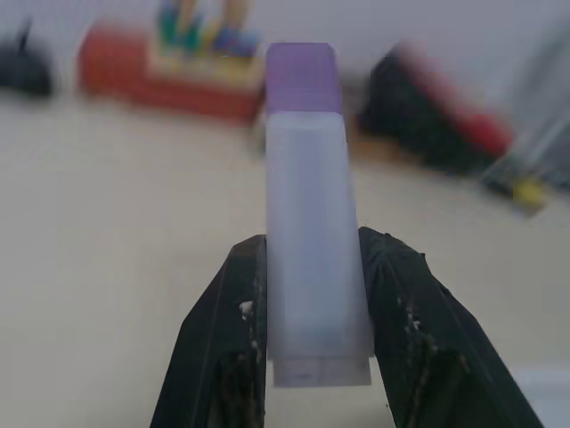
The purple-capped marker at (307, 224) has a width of 2.4 cm.
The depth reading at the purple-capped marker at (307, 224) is 9.1 cm.
